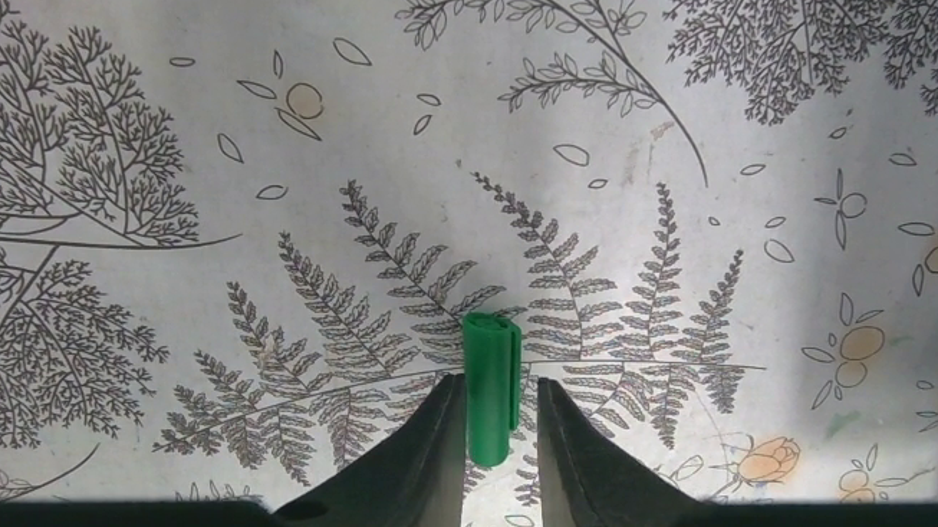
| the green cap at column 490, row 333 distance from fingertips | 1.4 cm |
